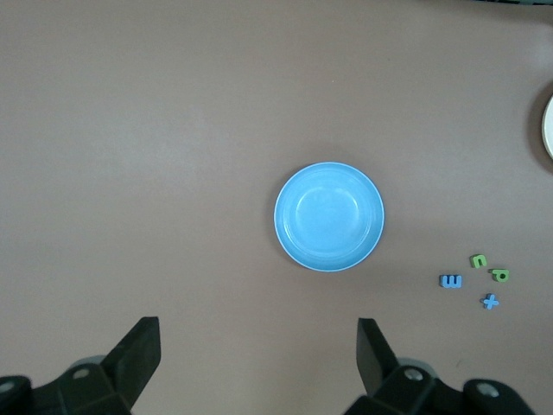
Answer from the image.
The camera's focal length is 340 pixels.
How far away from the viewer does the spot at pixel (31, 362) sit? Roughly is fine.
65 centimetres
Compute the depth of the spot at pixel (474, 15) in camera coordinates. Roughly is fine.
61 centimetres
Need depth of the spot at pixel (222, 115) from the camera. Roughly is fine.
62 centimetres
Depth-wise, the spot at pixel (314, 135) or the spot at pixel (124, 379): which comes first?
the spot at pixel (124, 379)
